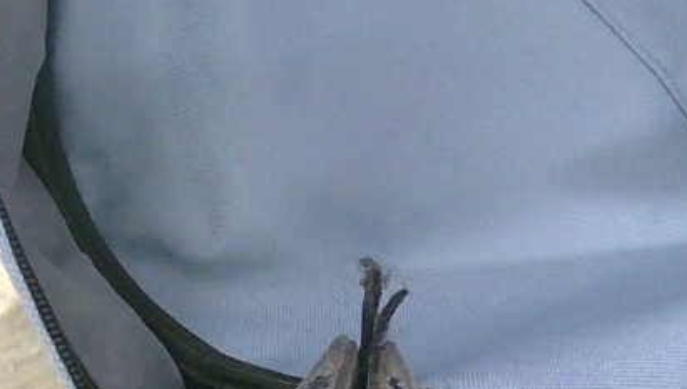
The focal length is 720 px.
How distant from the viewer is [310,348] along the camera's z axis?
223 mm

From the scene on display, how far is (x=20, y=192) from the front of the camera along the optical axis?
7.92 inches

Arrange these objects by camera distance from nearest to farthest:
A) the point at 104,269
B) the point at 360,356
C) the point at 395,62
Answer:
the point at 360,356 → the point at 104,269 → the point at 395,62

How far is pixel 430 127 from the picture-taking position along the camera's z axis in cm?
24.2

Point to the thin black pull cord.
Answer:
(373, 291)

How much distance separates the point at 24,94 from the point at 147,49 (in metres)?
0.041

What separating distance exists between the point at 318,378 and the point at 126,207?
0.131m

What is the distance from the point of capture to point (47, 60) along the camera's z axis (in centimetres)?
22.5

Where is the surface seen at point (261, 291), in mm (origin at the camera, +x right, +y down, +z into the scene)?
(-25, 31, 228)

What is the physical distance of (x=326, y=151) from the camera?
0.237 metres

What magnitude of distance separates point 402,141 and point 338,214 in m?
0.032

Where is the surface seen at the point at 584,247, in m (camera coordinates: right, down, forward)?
(0.082, 0.018, 0.240)

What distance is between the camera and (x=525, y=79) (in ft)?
0.815

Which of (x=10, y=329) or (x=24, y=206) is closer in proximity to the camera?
(x=24, y=206)

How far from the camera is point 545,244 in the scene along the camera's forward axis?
0.788ft

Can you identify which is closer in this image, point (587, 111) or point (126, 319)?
point (126, 319)

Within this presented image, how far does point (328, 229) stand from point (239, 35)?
2.62 inches

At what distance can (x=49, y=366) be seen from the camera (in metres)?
0.254
